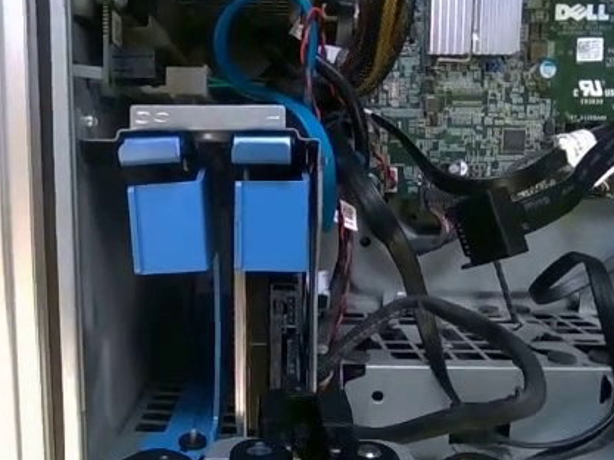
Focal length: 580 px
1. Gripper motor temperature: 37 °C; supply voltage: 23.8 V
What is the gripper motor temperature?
37 °C
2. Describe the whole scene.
An open metal computer case is seen from above, with two blue plastic holders in a bay on the left. A green circuit board with silver heatsink fins is at the top right, and black cables loop across the middle and right. Part of a dark gripper is visible at the bottom edge.
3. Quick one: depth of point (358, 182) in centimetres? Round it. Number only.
21
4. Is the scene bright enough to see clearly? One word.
Yes
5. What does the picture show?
The inside of an open computer case, with blue plastic drive holders, black cables and a green circuit board.
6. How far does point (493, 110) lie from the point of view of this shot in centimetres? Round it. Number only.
30
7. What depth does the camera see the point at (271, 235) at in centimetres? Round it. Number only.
17
